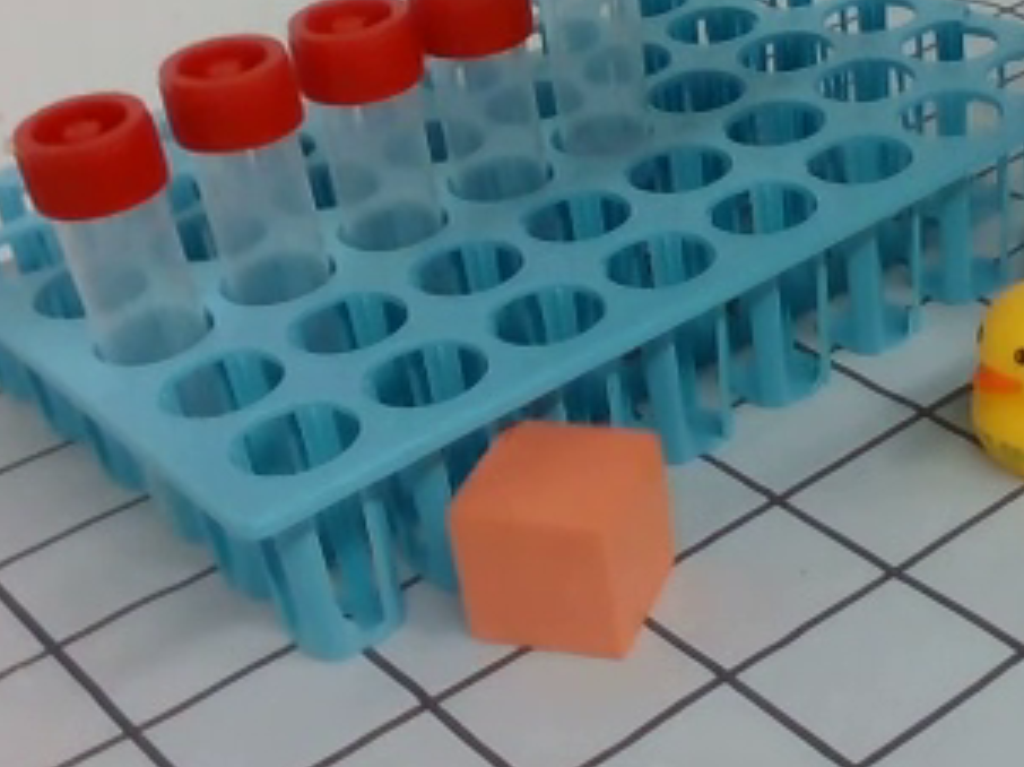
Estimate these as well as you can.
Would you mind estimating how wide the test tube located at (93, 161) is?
About 2.4 centimeters
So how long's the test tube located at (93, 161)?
About 6.4 centimeters
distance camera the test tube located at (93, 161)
About 44.6 centimeters
